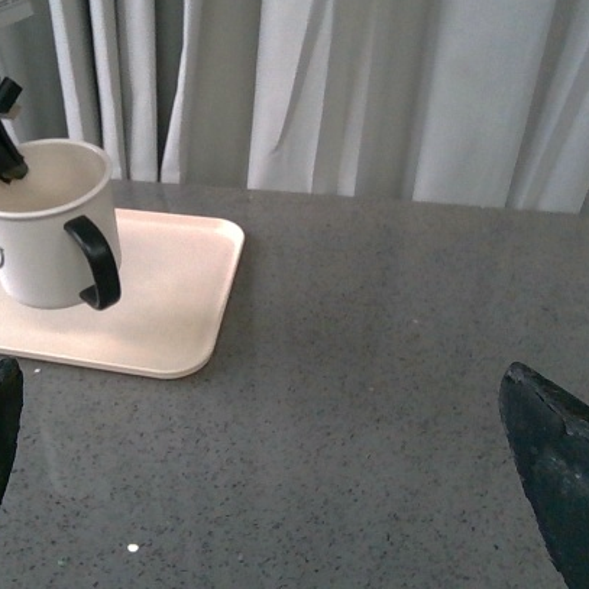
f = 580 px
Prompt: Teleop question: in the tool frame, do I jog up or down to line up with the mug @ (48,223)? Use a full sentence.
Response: For pointing at the mug @ (48,223), the required vertical shift in the gripper frame is down.

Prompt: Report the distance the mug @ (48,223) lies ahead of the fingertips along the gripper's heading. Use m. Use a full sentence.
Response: Moving straight along its axis, the tool tip reaches the level of the mug @ (48,223) after 0.251 metres.

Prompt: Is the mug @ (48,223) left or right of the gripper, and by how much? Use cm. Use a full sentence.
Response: The TCP must translate sideways to align with the mug @ (48,223), by 11.5 centimetres left.

